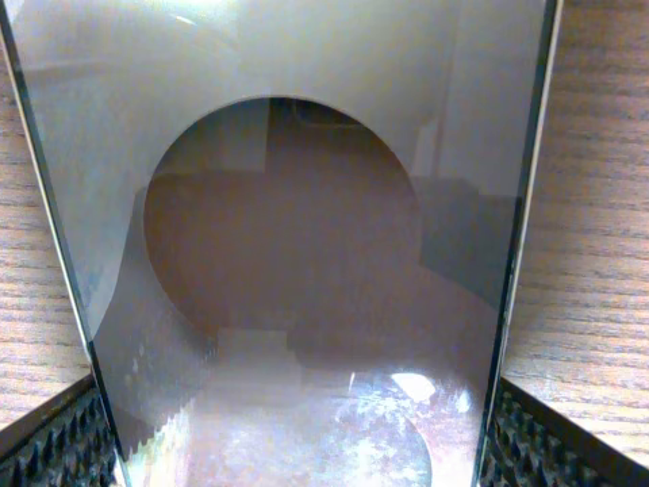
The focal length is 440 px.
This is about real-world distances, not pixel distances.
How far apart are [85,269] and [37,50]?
35mm

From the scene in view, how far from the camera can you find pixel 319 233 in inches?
2.93

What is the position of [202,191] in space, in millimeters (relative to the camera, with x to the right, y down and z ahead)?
(-20, -9, 71)

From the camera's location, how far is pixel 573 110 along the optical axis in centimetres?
7.5

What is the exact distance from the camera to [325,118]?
6.7 centimetres

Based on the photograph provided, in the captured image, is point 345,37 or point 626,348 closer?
point 345,37

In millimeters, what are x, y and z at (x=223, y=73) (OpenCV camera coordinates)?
(-15, -25, 64)

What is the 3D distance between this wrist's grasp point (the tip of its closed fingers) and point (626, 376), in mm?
70

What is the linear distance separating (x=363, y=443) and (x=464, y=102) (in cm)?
6.7

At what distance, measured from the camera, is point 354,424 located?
8.8cm

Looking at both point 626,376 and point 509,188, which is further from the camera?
point 626,376

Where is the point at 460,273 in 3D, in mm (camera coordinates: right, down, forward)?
(24, 5, 78)

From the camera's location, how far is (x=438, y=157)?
2.77 inches

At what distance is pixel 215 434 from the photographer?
8.9cm

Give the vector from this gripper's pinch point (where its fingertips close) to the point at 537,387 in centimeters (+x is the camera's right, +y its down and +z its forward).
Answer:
(5.1, -0.2, 0.2)

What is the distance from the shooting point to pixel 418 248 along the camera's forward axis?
76mm

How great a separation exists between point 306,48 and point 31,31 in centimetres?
4.0

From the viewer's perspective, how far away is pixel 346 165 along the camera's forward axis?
0.07 metres

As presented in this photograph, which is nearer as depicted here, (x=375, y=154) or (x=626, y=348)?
(x=375, y=154)

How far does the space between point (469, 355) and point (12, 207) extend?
0.09 m

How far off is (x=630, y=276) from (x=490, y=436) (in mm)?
42

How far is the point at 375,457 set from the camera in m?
0.09

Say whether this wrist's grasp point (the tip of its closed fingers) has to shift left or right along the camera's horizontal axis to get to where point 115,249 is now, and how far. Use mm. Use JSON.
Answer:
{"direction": "left", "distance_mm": 32}
